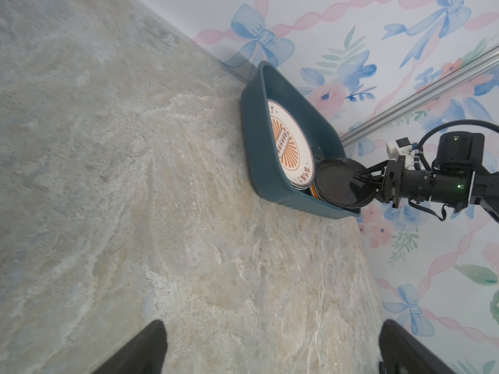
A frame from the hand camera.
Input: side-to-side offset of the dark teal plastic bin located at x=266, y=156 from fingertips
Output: left by 0.010 metres
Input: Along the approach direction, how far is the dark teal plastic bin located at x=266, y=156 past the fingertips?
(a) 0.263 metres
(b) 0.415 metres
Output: (a) 0.263 metres
